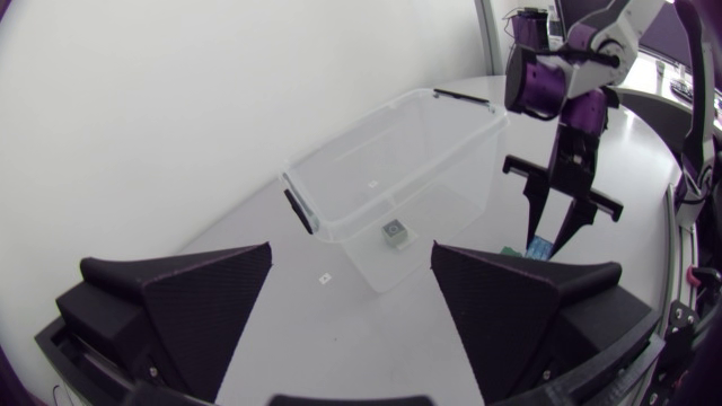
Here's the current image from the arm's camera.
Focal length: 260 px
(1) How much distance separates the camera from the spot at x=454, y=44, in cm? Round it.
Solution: The spot at x=454, y=44 sits 100 centimeters from the camera.
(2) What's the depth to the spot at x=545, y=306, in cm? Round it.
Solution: The range from the camera to the spot at x=545, y=306 is 4 centimeters.
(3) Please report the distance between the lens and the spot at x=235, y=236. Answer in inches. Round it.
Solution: From where the picture was taken, the spot at x=235, y=236 is about 22 inches away.
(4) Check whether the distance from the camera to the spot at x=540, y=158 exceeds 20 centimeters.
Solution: yes
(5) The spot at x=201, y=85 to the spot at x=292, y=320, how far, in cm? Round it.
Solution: The distance of the spot at x=201, y=85 from the spot at x=292, y=320 is about 54 centimeters.
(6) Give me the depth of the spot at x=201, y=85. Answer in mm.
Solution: The depth of the spot at x=201, y=85 is 505 millimeters.
